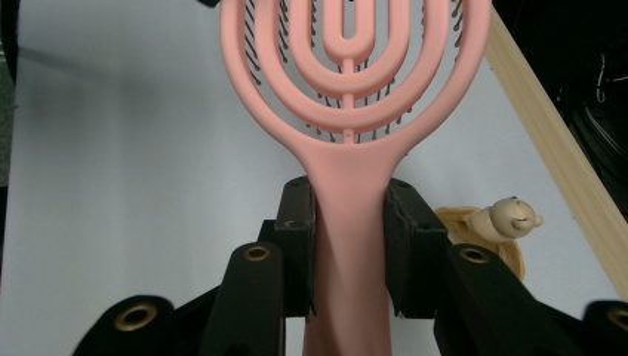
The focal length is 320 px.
Camera-to-point (532, 113) range?
[A] 598 millimetres
[B] 253 millimetres
[C] 389 millimetres
[D] 921 millimetres
C
what depth is point (596, 294) at
[A] 1249 millimetres
[B] 305 millimetres
[C] 617 millimetres
B
i need the depth for point (557, 155)
[A] 165 millimetres
[B] 110 millimetres
[C] 248 millimetres
[D] 371 millimetres
D
Please report the distance between the lens and point (234, 31).
[A] 90 millimetres
[B] 49 millimetres
[C] 15 millimetres
[D] 27 millimetres
A
